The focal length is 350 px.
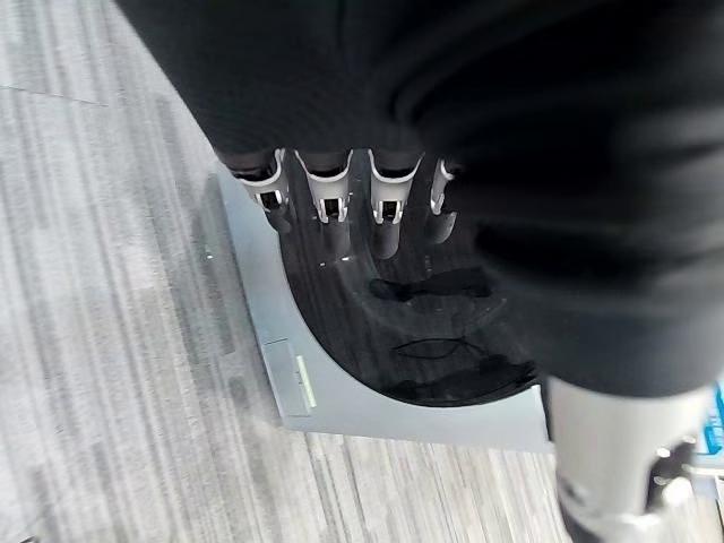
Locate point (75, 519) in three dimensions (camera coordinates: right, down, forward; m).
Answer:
(-0.397, 0.308, 0.470)

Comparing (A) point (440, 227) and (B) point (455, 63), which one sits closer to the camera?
(B) point (455, 63)

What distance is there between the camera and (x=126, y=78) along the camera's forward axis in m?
0.610

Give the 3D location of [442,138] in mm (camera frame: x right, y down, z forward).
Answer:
(14, -28, 66)

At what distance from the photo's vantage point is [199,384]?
23.74 inches

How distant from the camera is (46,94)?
52.4cm

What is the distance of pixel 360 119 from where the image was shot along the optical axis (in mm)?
72

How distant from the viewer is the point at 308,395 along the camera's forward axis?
2.003 ft

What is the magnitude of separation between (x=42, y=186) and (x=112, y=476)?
1.412ft

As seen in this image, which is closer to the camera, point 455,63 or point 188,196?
point 455,63

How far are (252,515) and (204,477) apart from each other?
0.384 feet

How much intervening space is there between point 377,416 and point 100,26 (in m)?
0.792

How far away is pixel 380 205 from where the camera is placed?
145mm

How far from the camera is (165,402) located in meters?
0.566

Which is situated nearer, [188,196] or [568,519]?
[568,519]

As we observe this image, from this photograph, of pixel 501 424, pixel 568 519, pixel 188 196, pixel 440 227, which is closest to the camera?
pixel 568 519

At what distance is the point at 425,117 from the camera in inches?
2.52

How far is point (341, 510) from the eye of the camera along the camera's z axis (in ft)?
2.446

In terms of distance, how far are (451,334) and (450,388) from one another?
0.067m

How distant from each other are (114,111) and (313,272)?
0.433 meters

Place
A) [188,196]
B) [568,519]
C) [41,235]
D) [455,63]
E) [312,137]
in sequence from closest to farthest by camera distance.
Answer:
[455,63] < [312,137] < [568,519] < [41,235] < [188,196]

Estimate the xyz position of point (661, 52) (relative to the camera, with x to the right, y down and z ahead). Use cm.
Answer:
(3.5, -2.9, 4.2)

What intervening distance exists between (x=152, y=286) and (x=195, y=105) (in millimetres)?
595
